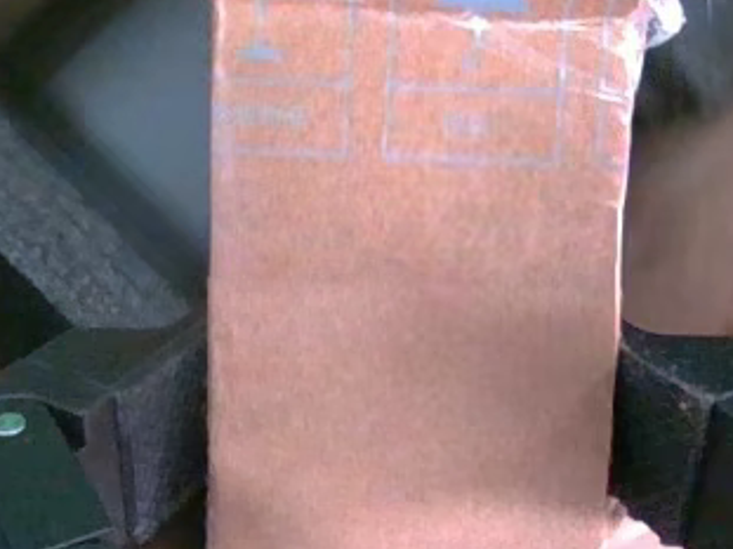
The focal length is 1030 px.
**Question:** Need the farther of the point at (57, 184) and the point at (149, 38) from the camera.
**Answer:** the point at (149, 38)

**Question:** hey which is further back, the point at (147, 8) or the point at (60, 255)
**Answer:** the point at (147, 8)

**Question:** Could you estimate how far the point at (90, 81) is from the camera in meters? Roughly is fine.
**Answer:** 0.49 metres

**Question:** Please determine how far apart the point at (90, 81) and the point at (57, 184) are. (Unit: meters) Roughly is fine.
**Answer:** 0.12 metres

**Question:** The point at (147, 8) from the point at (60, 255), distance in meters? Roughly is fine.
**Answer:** 0.16 metres

